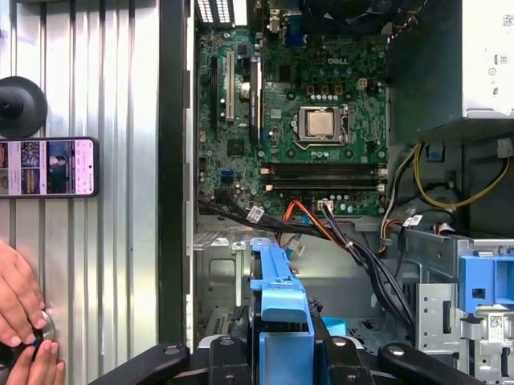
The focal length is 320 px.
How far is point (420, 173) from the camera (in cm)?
42.4
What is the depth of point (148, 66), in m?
0.427
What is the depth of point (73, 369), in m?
0.428
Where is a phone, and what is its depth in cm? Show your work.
Location: (40, 168)
Endpoints: (48, 138), (49, 196)
Size in pixels = √((49 - 48)² + (196 - 138)²) = 58 px
Real size ≈ 7.7 cm
Distance = focal length × real size / size in pixels = 320 × 7.7 / 58 = 42.5 cm
